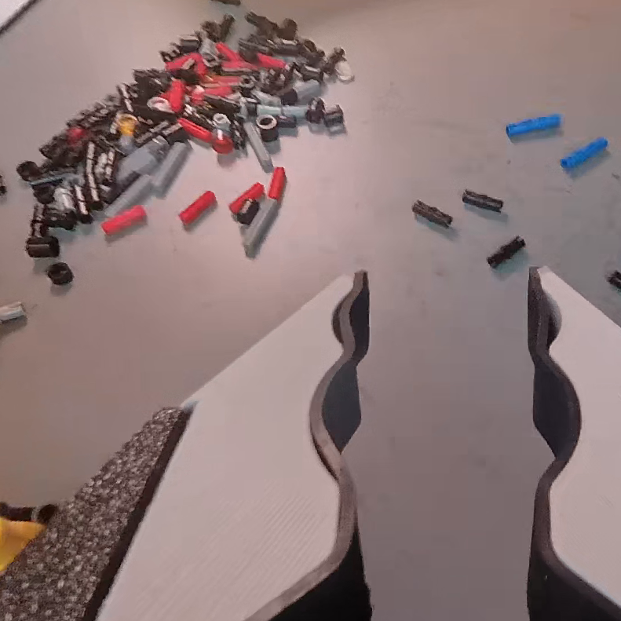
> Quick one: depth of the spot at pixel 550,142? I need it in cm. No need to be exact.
The spot at pixel 550,142 is at a depth of 26 cm.
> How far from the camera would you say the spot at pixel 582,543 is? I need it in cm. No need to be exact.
The estimated depth of the spot at pixel 582,543 from the camera is 7 cm.
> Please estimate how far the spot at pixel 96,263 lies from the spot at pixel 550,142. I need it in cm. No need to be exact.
The distance of the spot at pixel 96,263 from the spot at pixel 550,142 is about 18 cm.
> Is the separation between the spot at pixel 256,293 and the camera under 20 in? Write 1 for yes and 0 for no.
1
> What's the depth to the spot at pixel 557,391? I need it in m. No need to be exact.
The distance between the lens and the spot at pixel 557,391 is 0.10 m.
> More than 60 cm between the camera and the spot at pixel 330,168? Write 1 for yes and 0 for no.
0
